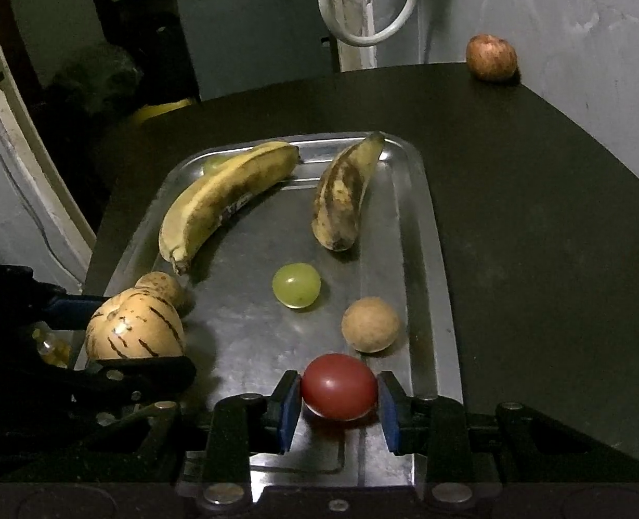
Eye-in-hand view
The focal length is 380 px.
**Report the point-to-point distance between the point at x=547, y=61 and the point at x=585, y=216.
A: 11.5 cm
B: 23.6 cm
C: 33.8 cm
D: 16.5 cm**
B

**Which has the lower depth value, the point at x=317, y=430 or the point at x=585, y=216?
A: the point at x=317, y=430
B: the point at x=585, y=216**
A

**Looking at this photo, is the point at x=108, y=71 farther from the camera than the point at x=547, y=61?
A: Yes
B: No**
A

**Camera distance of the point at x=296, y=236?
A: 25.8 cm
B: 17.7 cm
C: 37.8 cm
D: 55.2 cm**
A

